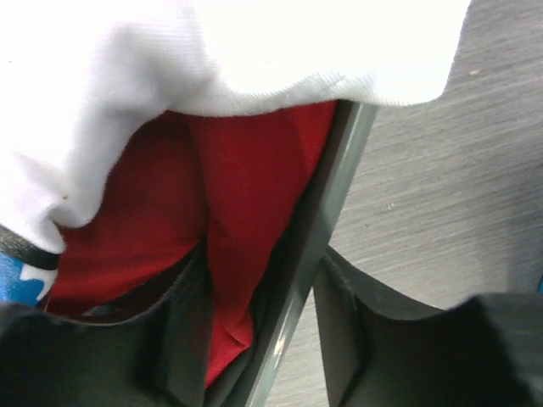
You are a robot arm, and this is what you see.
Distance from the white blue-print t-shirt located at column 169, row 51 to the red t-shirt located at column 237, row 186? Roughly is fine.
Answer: 54 mm
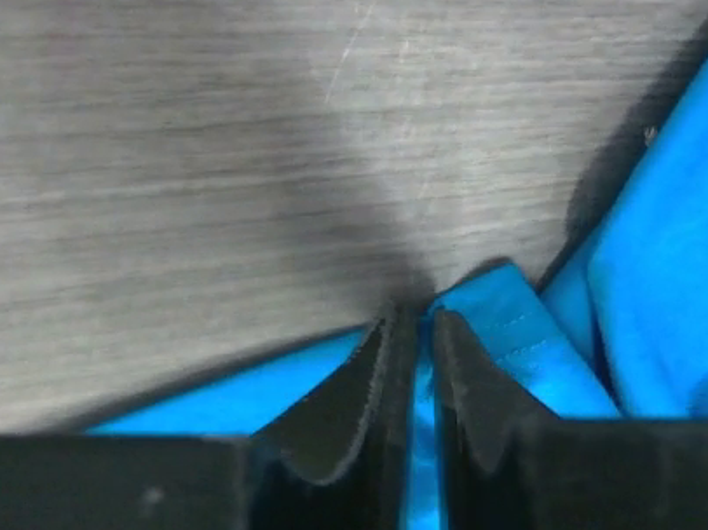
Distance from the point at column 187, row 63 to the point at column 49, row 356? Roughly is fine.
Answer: 63 mm
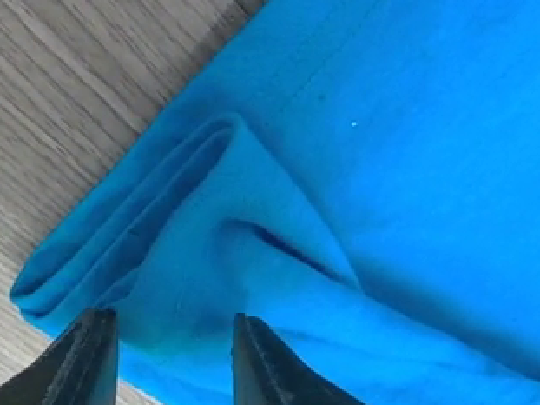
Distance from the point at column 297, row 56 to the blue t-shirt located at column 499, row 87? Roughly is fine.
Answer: 52 mm
